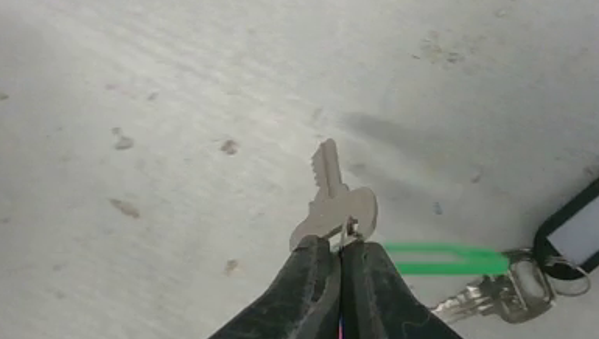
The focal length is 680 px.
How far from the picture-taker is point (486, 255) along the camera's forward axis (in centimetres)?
21.9

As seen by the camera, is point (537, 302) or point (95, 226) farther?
point (95, 226)

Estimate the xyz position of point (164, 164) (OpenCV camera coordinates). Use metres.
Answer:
(-0.045, -0.002, 0.234)

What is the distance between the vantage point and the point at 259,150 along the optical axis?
0.23m

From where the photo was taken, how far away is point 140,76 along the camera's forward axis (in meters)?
0.23

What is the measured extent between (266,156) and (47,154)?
0.08m

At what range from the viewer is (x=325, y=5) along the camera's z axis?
8.24 inches

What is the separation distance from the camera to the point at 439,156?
0.21m

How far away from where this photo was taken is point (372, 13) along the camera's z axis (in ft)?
0.68

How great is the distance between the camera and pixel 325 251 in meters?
0.13

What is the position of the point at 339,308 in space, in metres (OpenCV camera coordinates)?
(0.006, 0.021, 0.103)

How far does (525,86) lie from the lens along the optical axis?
204 millimetres

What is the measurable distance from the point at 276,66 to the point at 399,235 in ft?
0.23

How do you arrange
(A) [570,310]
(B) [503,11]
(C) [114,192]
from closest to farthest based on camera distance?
(B) [503,11]
(A) [570,310]
(C) [114,192]

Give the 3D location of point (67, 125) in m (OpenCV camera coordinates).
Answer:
(-0.079, -0.015, 0.237)

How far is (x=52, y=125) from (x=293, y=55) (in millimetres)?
88

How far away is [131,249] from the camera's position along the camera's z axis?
24.6 centimetres

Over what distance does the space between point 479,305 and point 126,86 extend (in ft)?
0.46

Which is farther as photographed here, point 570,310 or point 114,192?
point 114,192

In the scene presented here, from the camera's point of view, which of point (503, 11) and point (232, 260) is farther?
point (232, 260)

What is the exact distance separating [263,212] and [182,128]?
3.9 centimetres

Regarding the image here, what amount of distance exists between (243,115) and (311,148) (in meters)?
0.03

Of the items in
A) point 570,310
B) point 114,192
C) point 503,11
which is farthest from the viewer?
point 114,192
